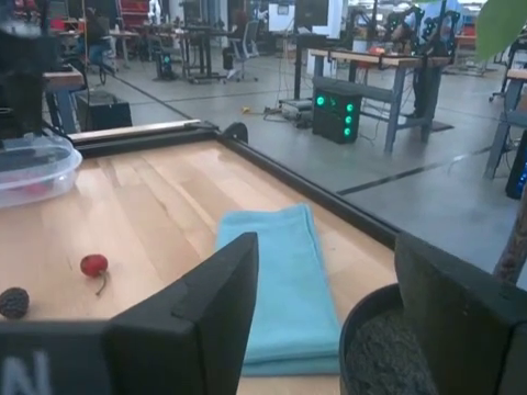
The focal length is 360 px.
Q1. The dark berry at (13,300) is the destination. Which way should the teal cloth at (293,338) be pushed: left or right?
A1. Left

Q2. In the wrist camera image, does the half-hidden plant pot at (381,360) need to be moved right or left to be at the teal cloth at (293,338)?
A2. Left

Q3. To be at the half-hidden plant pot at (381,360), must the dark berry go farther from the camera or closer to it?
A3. Closer

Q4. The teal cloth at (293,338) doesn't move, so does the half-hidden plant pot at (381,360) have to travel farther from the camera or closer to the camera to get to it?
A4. Farther

